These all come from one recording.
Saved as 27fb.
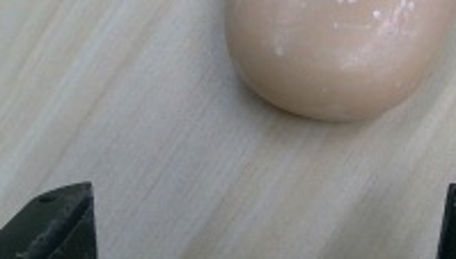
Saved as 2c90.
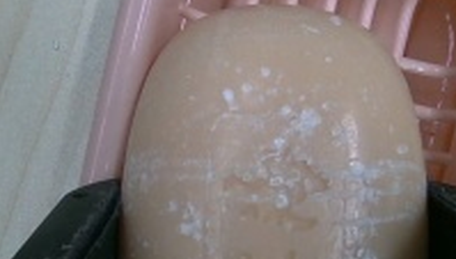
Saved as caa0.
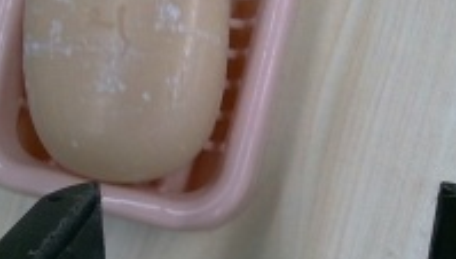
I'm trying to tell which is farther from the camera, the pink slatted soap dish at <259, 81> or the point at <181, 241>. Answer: point at <181, 241>
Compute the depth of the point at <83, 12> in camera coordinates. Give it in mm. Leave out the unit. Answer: 132
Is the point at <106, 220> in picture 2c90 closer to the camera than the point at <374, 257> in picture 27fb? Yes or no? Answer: yes
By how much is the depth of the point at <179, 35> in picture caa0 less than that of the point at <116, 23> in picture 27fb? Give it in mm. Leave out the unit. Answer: 23
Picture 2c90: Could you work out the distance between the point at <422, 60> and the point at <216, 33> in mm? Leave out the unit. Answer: 58
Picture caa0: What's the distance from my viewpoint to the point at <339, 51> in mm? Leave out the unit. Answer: 174
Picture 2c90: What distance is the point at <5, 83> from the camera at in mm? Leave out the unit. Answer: 135
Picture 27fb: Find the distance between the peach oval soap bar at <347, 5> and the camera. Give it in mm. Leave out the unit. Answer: 118
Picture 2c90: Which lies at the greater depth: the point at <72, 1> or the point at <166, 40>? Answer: point at <72, 1>
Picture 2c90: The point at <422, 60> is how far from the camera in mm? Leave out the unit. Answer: 119
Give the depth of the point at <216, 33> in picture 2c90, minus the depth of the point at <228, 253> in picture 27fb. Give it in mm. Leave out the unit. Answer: -45
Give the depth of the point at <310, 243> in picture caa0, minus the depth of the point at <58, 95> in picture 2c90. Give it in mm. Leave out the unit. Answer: 30
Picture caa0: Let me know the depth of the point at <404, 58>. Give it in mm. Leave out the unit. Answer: 172
